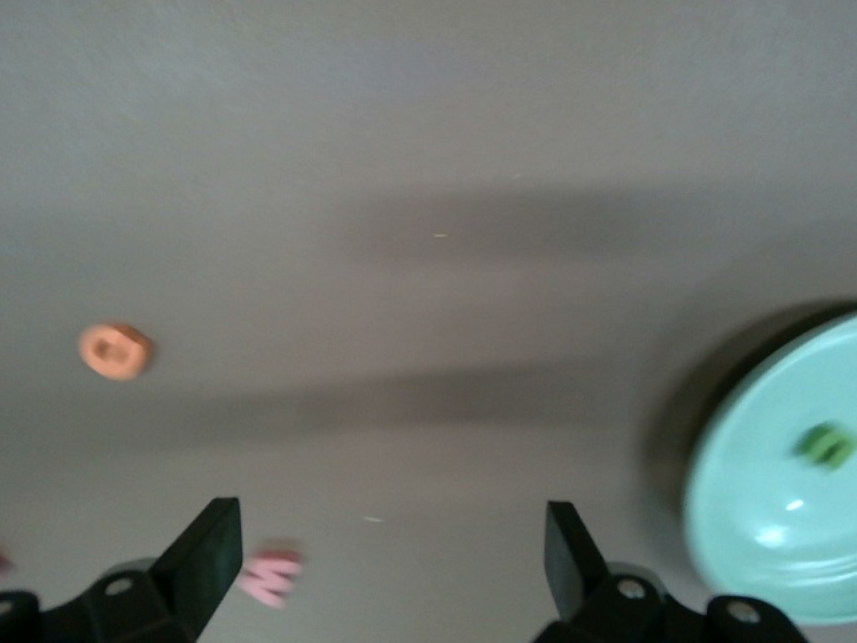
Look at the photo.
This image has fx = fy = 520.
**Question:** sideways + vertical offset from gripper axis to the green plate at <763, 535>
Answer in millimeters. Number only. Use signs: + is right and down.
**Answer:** [209, 81]

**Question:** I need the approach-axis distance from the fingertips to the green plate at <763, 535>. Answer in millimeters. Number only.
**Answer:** 130

